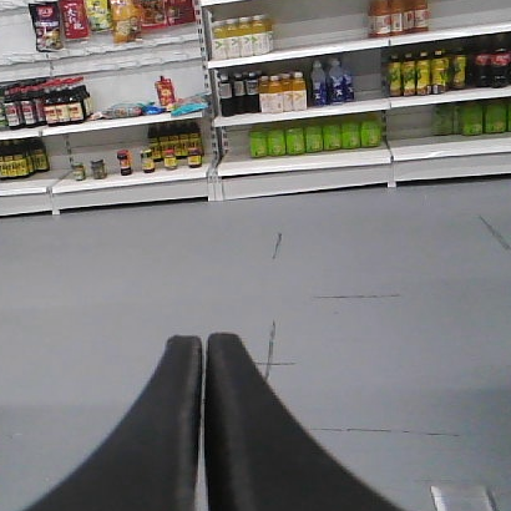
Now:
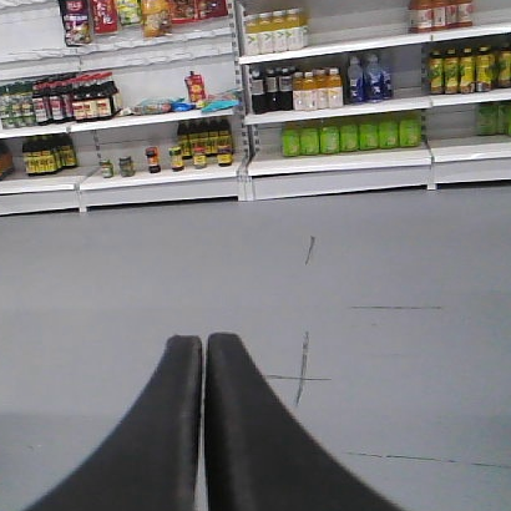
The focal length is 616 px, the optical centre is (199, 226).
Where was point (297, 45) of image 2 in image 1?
[263, 50]
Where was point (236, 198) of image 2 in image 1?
[206, 199]
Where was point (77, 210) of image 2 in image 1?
[50, 212]
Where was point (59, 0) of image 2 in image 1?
[29, 7]
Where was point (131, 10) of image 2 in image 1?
[101, 16]
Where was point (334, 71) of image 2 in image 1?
[298, 75]
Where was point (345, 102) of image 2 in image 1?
[309, 105]
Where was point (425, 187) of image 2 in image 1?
[386, 185]
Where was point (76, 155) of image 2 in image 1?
[48, 158]
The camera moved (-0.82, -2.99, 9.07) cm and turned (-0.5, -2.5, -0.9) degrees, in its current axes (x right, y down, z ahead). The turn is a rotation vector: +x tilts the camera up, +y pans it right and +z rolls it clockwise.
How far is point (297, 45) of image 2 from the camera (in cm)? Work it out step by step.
Match in image 1: (263, 50)
Lens distortion: small
Without the rotation = (263, 50) rotated by (0.5, 2.5, 0.9) degrees = (293, 44)
Disparity in x = 293 − 297 = -4 px, too small to triangulate
Depth ≈ 294.0 cm
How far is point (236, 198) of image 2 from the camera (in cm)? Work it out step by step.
Match in image 1: (206, 199)
Lens distortion: small
Without the rotation = (206, 199) rotated by (0.5, 2.5, 0.9) degrees = (233, 194)
Disparity in y = 194 − 198 = -4 px, too small to triangulate
Depth ≈ 321.2 cm
